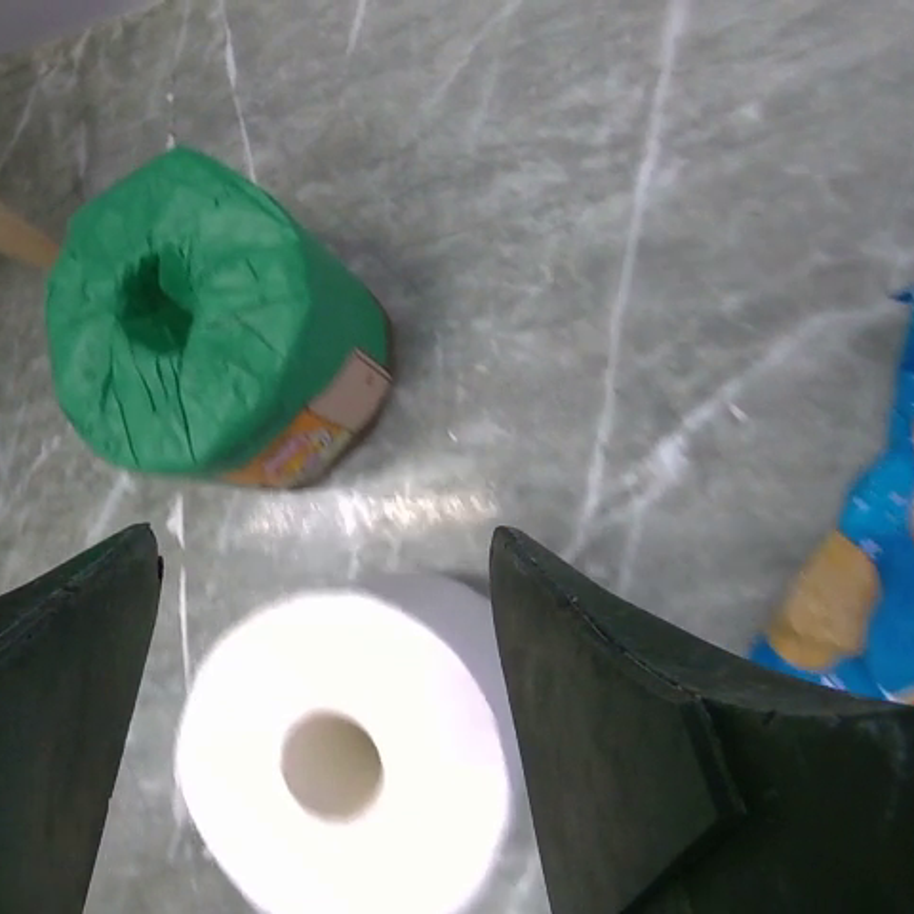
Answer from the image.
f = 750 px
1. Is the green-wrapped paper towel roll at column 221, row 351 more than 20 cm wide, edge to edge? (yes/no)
no
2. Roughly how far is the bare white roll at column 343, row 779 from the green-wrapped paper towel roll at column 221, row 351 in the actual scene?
~14.7 cm
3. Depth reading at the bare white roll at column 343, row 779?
~24.2 cm
